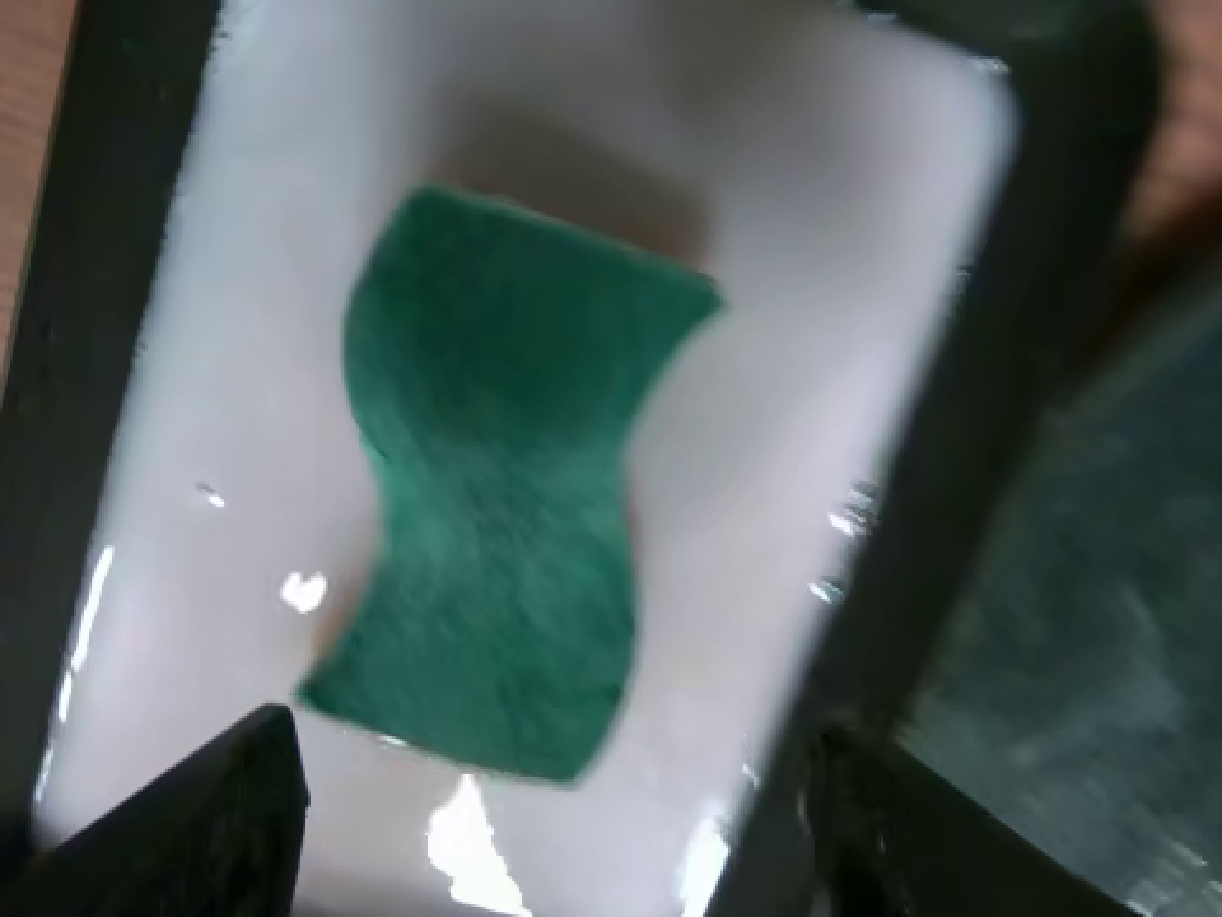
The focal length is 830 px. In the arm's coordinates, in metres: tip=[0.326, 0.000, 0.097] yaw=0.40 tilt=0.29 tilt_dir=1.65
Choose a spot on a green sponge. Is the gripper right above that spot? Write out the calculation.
Green sponge: at (497, 510)
Spot straight below the gripper: (515, 556)
Error right in the picture ~ -0.003 m
Error up in the picture ~ 0.010 m
Picture right, in the arm's axes = (cos(yaw), sin(yaw)) = (cos(0.40), sin(0.40)) = (0.921, 0.389)
Picture up, in the arm's axes = (-sin(yaw), cos(yaw)) = (-0.389, 0.921)
Move = error right * picture right + error up * picture up = -0.003 * (0.921, 0.389) + 0.010 * (-0.389, 0.921) = (-0.007, 0.008) m
New position = tip + move = (0.326, 0.000) + (-0.007, 0.008) = (0.319, 0.008) m
Distance to move = sqrt((-0.007)**2 + 0.008**2) = 0.011 m
Lined up (within 0.02 m)? 0.011 < 0.02, so yes
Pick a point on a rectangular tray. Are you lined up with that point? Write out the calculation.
Rectangular tray: at (16, 510)
Spot straight below the gripper: (515, 556)
Error right in the picture ~ -0.095 m
Error up in the picture ~ 0.012 m
Picture right, in the arm's axes = (cos(yaw), sin(yaw)) = (cos(0.40), sin(0.40)) = (0.921, 0.389)
Picture up, in the arm's axes = (-sin(yaw), cos(yaw)) = (-0.389, 0.921)
Move = error right * picture right + error up * picture up = -0.095 * (0.921, 0.389) + 0.012 * (-0.389, 0.921) = (-0.092, -0.026) m
New position = tip + move = (0.326, 0.000) + (-0.092, -0.026) = (0.234, -0.026) m
Distance to move = sqrt((-0.092)**2 + (-0.026)**2) = 0.096 m
Lined up (within 0.02 m)? 0.096 >= 0.02, so no
